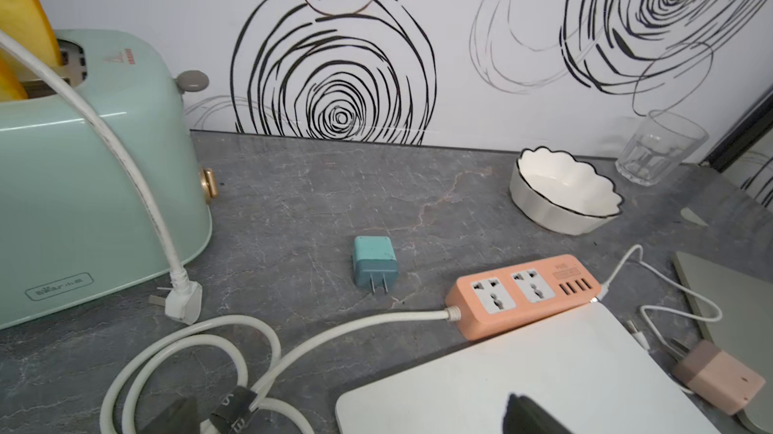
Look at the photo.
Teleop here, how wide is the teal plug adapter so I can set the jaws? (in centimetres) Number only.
4.4
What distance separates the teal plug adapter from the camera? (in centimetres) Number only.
33.0
